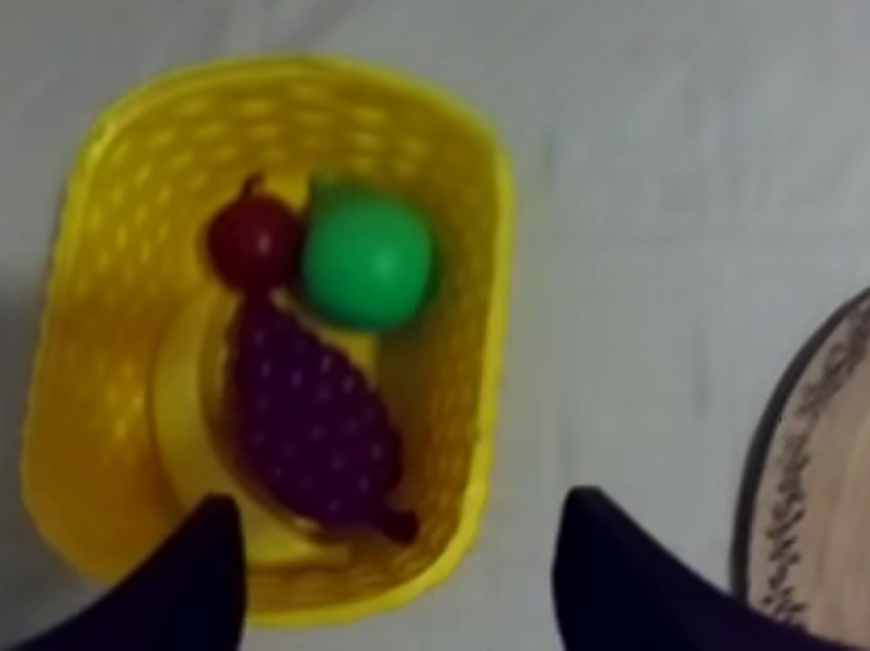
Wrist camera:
Mirror this picture across its vertical midline: is the banana now right or left of centre?
right
A tight bounding box around the banana must grow to also include the pear. Which side edge has to be pushed outward, the right or left one?
right
Scrolling through this picture from its lower end, which of the pear or the banana do you come across first?
the banana
